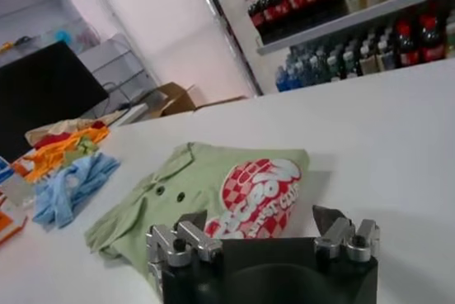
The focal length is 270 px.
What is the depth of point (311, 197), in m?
0.287
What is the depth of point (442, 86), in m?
0.323
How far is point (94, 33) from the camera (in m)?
2.945
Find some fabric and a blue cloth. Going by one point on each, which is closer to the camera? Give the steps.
Fabric: pixel (185, 191), depth ≈ 40.3 cm
Blue cloth: pixel (79, 179), depth ≈ 62.2 cm
Comparison: 40.3 < 62.2
Answer: fabric
